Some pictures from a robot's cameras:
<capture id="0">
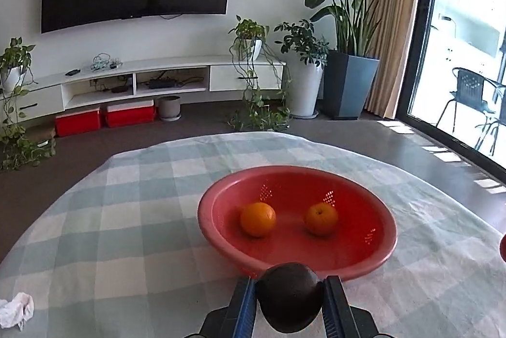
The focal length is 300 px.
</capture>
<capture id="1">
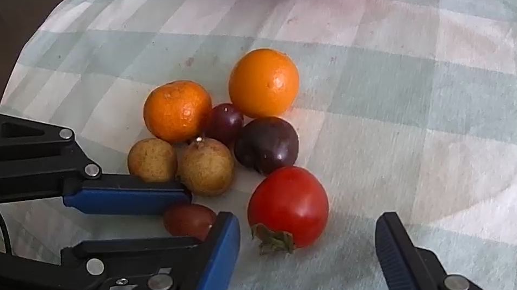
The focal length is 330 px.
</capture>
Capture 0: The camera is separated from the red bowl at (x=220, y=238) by 24.5 cm.
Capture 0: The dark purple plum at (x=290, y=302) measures 2.7 cm across.
